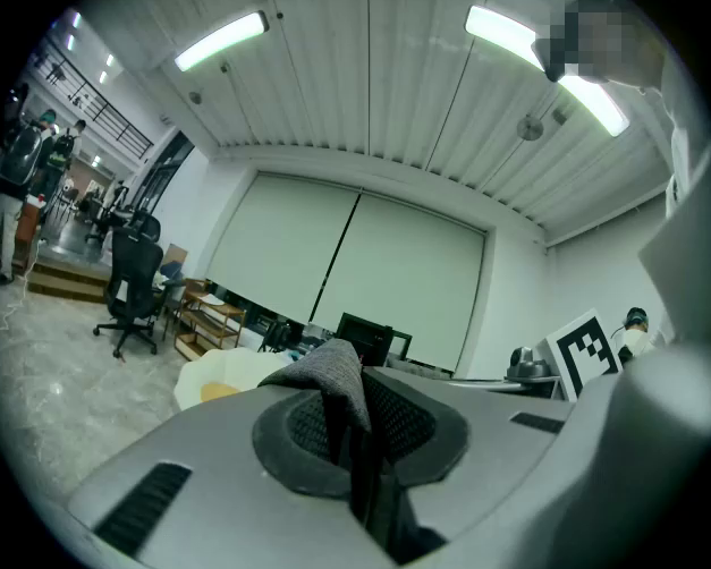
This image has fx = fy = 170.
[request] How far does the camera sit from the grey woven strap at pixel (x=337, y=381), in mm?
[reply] About 81 mm.
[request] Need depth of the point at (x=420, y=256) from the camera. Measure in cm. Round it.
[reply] The depth is 186 cm.
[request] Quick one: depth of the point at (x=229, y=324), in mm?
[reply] I'd estimate 1746 mm.
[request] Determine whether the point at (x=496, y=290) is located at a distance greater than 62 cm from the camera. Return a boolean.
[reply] true
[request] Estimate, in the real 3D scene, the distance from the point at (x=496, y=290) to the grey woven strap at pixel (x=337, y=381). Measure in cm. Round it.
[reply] Best guess: 212 cm.
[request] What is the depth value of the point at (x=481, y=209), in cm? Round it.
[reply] Approximately 167 cm.
